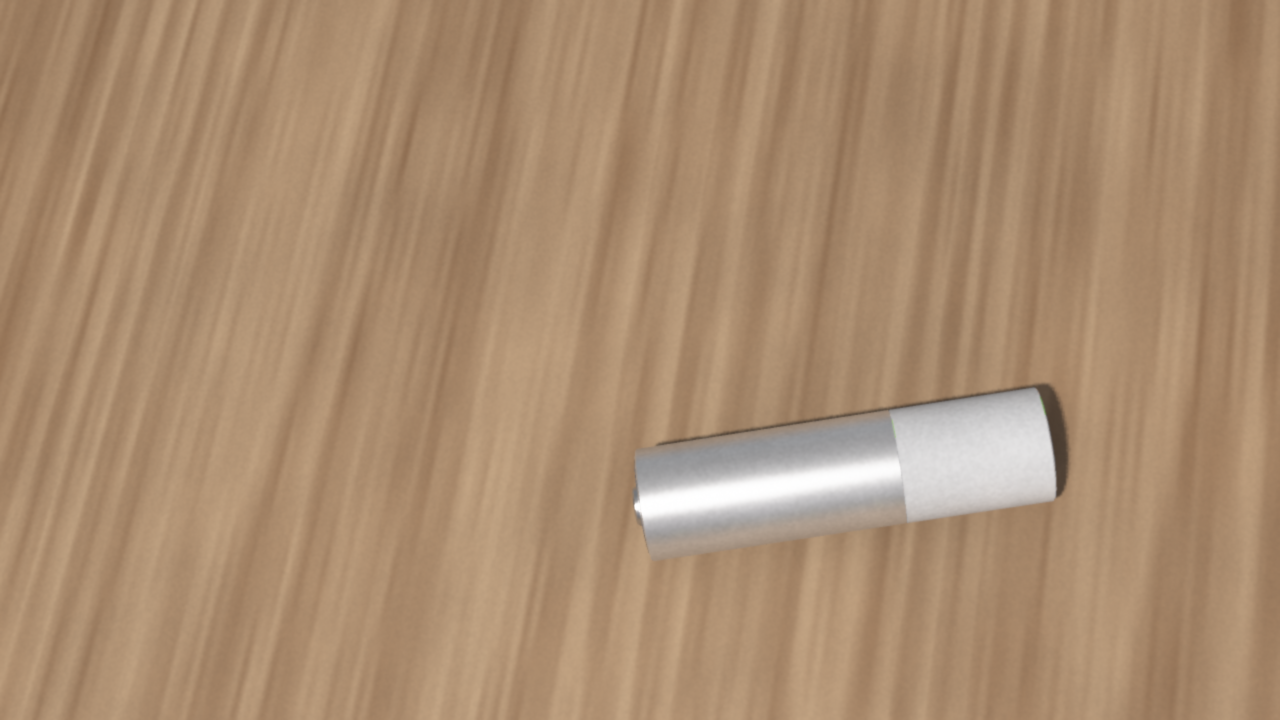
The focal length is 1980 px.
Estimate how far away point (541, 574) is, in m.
0.327
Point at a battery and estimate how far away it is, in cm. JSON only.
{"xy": [844, 474], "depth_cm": 30.8}
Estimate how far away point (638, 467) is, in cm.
31.3
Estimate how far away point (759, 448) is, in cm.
31.2
